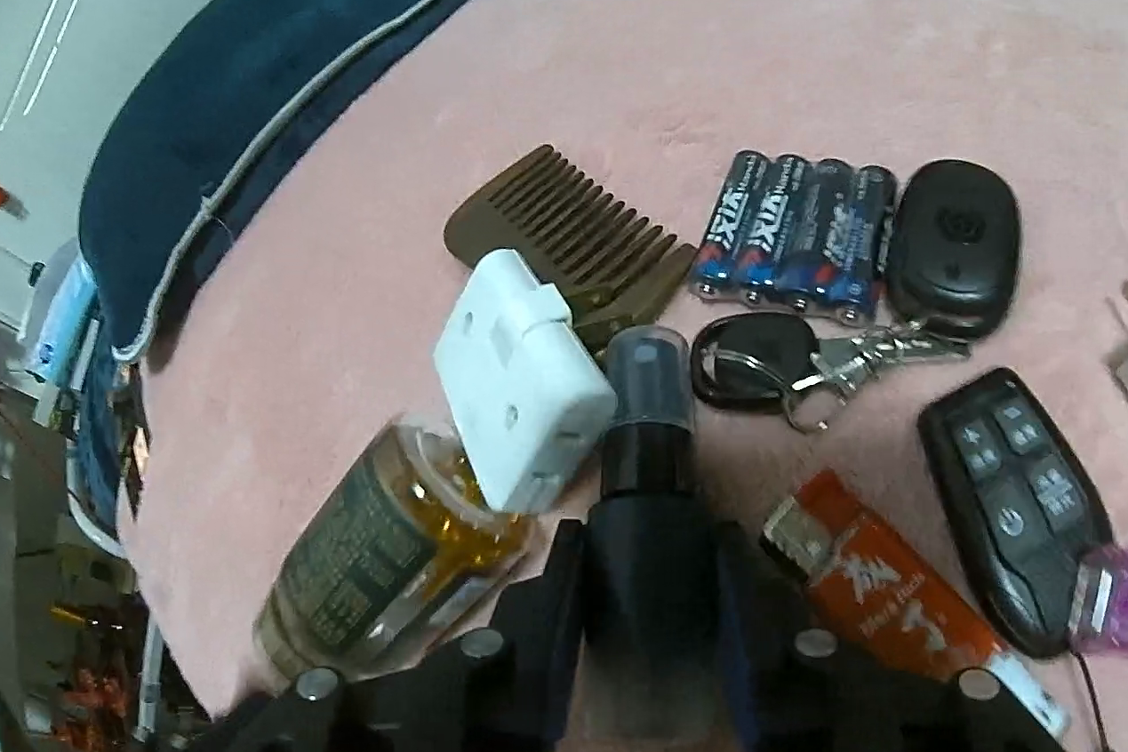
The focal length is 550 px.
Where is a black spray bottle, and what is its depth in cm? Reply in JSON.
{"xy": [652, 596], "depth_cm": 10.3}
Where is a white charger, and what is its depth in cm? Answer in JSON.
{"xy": [528, 396], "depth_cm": 12.4}
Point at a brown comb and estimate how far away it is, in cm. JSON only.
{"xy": [617, 268], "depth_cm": 15.9}
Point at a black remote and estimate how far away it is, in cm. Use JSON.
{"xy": [1022, 504], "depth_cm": 9.6}
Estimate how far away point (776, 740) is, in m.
0.064
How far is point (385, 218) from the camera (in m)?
0.218
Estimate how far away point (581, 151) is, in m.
0.187
